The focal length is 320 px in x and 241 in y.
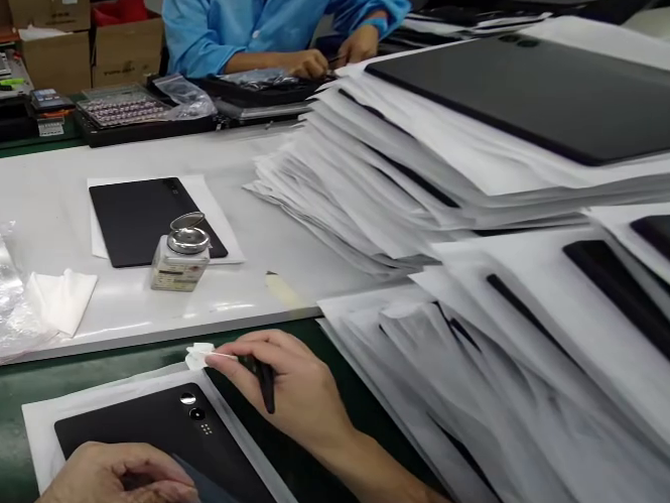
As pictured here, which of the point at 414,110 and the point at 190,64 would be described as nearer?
the point at 414,110

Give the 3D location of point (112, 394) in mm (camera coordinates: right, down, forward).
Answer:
(-163, 185, 269)

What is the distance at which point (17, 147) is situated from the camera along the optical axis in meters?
0.546

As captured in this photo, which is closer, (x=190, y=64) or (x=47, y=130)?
(x=47, y=130)

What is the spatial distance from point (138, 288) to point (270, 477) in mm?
266

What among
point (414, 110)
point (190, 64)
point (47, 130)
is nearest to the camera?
point (414, 110)

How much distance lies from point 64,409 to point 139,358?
0.362ft

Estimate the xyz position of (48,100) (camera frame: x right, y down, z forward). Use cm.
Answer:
(-60.4, -57.2, 70.5)

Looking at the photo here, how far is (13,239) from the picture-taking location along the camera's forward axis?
32.7 cm

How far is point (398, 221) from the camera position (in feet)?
1.535

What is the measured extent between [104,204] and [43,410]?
0.402m

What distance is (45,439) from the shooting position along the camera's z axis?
20.8cm

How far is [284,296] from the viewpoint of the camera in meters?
0.454

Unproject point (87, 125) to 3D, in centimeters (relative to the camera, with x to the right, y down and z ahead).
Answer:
(-40.7, -37.4, 59.8)

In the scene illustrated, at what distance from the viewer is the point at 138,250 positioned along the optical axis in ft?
1.364

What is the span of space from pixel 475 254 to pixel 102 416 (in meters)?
0.336

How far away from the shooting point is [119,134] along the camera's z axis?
0.607 meters

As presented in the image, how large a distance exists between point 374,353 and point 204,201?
33.9 cm

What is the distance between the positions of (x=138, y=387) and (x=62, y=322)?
0.398 ft

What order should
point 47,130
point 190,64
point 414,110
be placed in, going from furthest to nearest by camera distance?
1. point 190,64
2. point 47,130
3. point 414,110

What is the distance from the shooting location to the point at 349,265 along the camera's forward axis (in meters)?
0.540

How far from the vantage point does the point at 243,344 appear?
1.016ft
